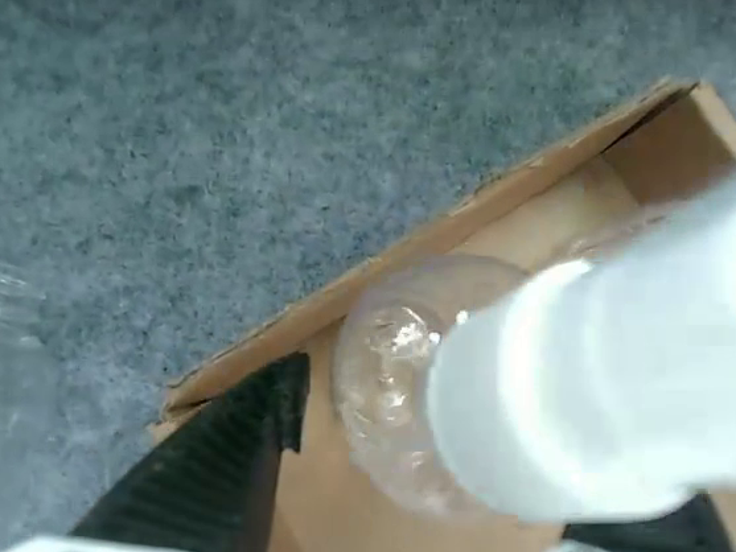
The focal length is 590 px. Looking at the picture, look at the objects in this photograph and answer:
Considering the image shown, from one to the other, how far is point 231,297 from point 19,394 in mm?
62

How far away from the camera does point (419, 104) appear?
182 mm

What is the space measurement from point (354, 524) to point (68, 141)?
0.136 m

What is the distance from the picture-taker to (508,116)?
18.4 centimetres

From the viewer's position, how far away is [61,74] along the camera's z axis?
17.5 cm

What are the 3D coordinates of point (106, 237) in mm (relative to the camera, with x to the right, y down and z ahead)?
(-75, -11, 170)

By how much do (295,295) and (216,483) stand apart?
3.37 inches

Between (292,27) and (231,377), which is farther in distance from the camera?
(292,27)

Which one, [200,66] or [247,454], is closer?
[247,454]

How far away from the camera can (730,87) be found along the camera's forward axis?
0.627 ft

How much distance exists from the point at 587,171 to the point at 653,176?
0.018 m

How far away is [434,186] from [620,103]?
66mm

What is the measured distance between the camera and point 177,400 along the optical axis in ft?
0.419

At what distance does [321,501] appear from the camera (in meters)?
0.165

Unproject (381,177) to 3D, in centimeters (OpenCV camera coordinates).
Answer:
(0.4, -3.0, 17.9)

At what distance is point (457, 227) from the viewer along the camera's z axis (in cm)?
15.2

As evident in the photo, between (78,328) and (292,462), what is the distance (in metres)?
0.070

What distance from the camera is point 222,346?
16.9 centimetres

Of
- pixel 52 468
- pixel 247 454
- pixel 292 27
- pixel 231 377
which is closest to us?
pixel 247 454

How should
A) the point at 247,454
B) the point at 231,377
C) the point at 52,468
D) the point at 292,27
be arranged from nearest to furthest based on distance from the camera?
the point at 247,454 < the point at 231,377 < the point at 52,468 < the point at 292,27

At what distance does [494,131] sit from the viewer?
183 millimetres

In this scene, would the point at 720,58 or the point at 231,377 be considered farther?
the point at 720,58

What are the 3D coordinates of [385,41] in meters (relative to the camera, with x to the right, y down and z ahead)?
(0.005, -0.073, 0.183)
